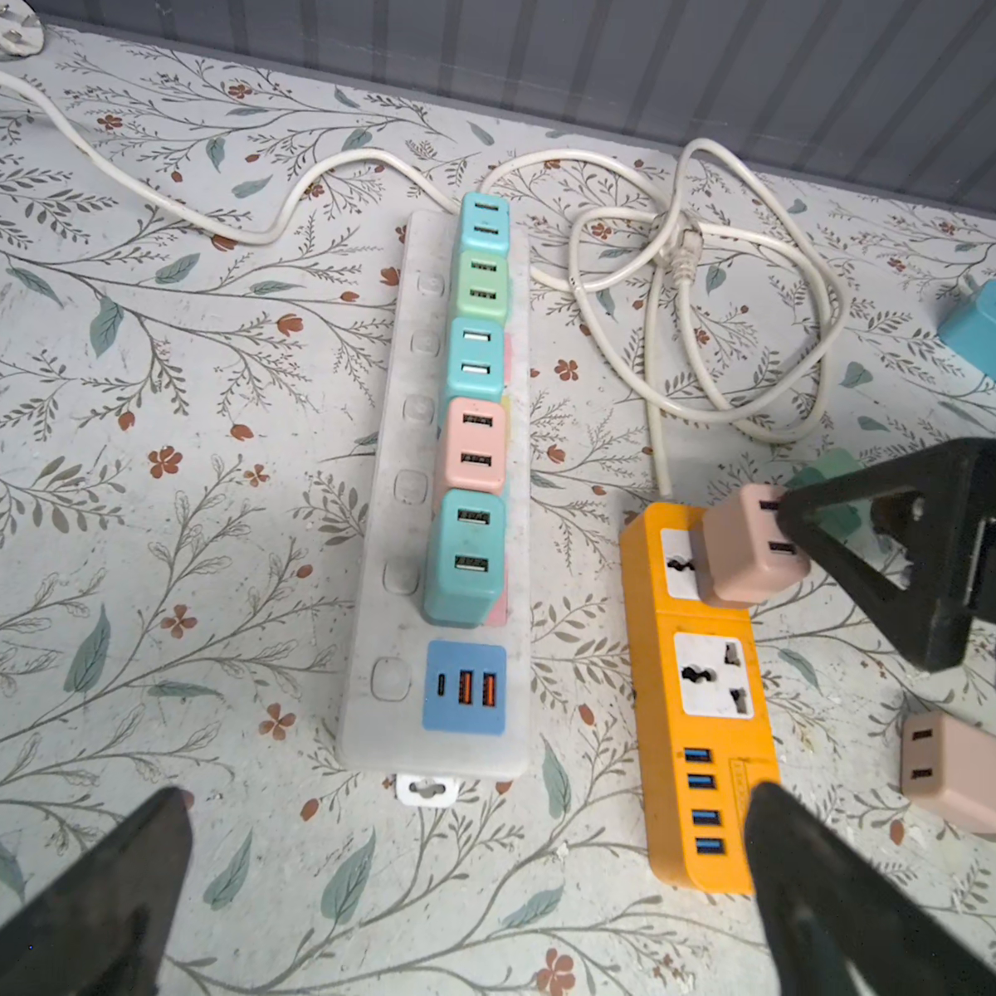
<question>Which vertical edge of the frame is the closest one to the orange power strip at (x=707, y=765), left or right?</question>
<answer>Right.</answer>
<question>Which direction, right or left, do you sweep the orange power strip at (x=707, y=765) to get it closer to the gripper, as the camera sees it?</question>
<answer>Left.</answer>
